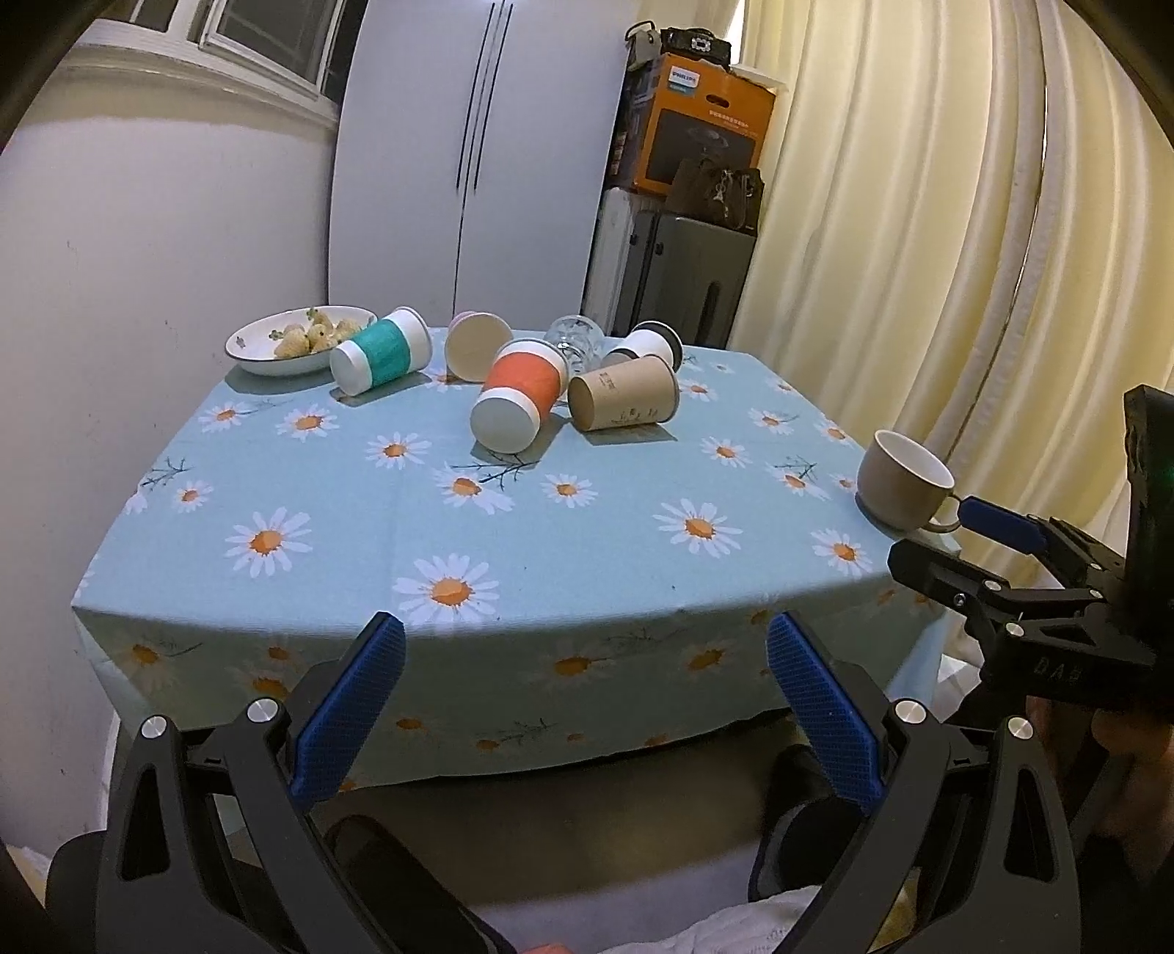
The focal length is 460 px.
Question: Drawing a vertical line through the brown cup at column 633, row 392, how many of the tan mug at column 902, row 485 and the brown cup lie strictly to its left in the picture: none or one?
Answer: none

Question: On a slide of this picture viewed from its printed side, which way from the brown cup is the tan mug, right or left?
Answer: right

